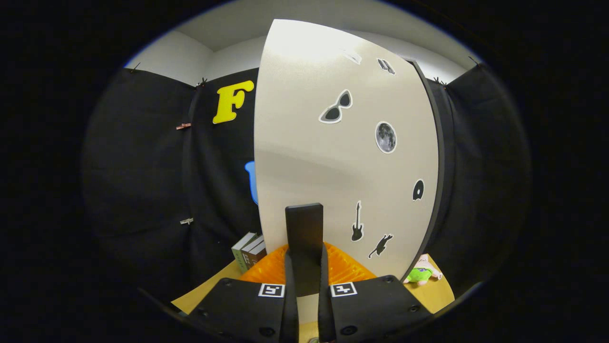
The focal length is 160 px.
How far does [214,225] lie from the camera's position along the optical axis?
0.887 meters

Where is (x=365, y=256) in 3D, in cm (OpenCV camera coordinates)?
(6.8, 10.7, 15.4)

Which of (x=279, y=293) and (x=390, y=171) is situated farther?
(x=390, y=171)

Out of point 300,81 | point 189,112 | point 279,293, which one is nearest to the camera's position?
point 279,293

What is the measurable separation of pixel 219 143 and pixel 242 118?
0.737ft

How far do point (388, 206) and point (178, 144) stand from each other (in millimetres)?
1217

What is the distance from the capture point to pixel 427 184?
0.488ft

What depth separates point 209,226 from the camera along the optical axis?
2.937 ft

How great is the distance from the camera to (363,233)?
0.153 m

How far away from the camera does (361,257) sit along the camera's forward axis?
0.153 m

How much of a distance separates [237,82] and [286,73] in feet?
3.041

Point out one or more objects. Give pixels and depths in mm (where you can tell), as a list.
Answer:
- beige cabinet door [333,171]: 141 mm
- wooden table [442,293]
- black cloth wall [142,166]
- small plush toy [421,272]

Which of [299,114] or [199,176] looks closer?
[299,114]

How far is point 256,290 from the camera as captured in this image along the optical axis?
0.202ft

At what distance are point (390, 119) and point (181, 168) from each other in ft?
3.931

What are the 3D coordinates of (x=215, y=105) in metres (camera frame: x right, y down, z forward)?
(-0.590, -0.530, 0.761)

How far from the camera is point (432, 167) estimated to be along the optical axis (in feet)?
0.478

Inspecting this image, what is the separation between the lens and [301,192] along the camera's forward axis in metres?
0.135
